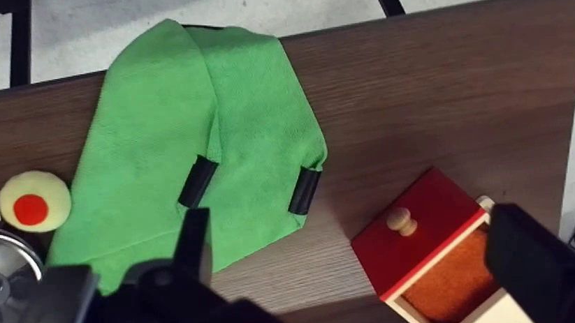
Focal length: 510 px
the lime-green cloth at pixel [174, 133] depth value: 445 millimeters.
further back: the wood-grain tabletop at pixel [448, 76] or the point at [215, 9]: The point at [215, 9].
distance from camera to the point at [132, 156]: 444 millimeters.
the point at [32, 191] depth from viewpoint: 426 millimeters.
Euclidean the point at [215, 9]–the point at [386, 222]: 745 millimeters.
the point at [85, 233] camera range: 461 millimeters.
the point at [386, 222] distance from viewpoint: 495 millimeters.
